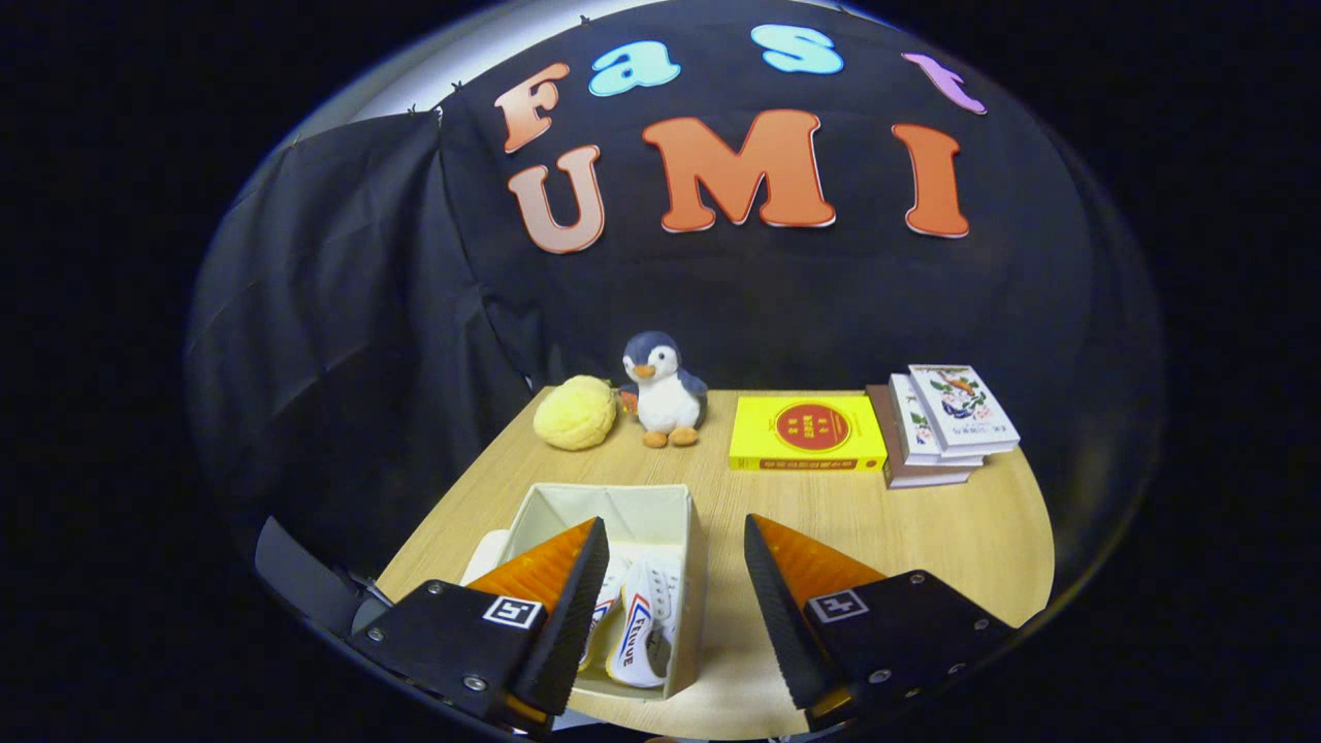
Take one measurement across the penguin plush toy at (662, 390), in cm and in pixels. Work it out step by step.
Physical size ≈ 12.4 cm
Opposite edges: (635, 404), (693, 375)
Apparent size = √((693 − 635)² + (404 − 375)²) = 65 px
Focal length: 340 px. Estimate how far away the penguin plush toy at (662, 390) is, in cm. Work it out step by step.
Distance = focal length × physical size ÷ apparent size = 340 × 12.4 ÷ 65 = 64.9 cm
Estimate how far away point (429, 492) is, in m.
0.919
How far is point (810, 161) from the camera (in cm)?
48.4
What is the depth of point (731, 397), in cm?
72.1
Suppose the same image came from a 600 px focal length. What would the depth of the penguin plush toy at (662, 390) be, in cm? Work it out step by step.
Distance = focal length × physical size ÷ apparent size = 600 × 12.4 ÷ 65 = 114.5 cm
